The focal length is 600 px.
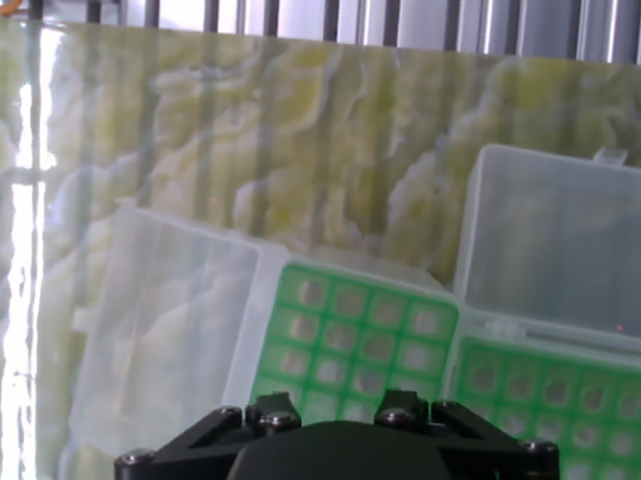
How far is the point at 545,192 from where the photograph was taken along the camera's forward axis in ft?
1.274

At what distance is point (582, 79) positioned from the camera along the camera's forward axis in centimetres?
38.4

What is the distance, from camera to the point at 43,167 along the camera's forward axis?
417mm

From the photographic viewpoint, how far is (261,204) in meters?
0.406

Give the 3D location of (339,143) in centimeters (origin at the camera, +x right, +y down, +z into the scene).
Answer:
(1.3, -6.4, 40.0)

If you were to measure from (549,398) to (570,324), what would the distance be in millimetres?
139

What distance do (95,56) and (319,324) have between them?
0.843 feet

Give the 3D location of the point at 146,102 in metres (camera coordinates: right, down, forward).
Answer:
(-0.116, -0.092, 0.408)

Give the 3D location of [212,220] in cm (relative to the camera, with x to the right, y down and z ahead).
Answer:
(-7.2, -1.3, 40.9)

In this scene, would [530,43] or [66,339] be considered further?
[66,339]

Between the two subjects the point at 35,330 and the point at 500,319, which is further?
the point at 35,330

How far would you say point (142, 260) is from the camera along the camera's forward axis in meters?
0.414

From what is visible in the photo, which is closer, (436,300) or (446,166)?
(436,300)

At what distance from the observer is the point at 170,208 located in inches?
16.18

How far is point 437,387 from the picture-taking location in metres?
0.272

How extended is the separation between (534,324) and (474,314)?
0.094ft

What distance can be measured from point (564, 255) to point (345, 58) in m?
0.194

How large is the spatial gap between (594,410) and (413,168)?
18.9 cm

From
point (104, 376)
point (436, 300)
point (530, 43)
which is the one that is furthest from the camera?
point (104, 376)

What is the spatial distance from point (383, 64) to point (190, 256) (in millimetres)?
182

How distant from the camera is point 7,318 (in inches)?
16.79

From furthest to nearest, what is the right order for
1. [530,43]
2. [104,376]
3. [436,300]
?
[104,376], [530,43], [436,300]

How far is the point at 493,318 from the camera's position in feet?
0.916
